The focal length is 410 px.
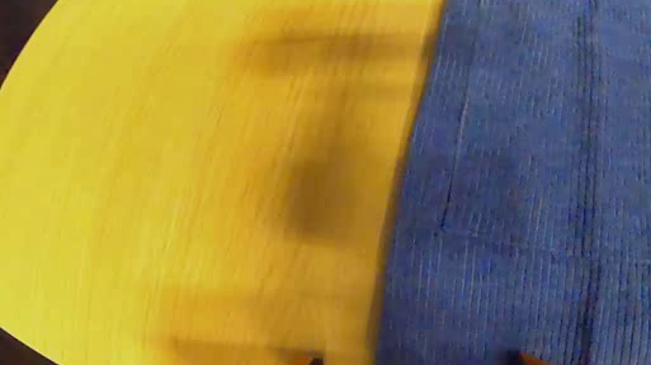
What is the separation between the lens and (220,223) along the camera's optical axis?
0.611 feet

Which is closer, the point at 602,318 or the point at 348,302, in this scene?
the point at 602,318

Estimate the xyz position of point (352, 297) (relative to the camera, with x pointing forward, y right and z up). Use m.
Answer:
(0.161, 0.010, -0.054)

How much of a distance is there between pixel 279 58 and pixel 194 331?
0.159 metres

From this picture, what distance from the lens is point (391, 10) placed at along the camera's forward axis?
19.7cm

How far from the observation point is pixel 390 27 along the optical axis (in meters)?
0.194

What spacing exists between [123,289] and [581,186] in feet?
0.749

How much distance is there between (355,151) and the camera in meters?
0.178

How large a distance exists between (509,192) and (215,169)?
136 millimetres

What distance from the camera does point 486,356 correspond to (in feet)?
0.440

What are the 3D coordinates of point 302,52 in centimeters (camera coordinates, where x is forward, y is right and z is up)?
(20.2, -1.4, 7.7)

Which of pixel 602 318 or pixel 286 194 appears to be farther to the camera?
pixel 286 194

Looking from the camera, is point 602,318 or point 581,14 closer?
point 602,318

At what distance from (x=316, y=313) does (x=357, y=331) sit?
0.019 metres

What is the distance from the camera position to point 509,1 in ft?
0.585

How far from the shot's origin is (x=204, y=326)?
0.575ft

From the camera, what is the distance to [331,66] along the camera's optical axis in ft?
0.639

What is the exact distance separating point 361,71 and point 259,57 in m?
0.058

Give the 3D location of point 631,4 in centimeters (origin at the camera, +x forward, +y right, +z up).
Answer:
(16.1, 16.2, 12.4)

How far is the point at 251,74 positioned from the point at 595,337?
8.38 inches

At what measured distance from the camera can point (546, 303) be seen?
13.2 centimetres
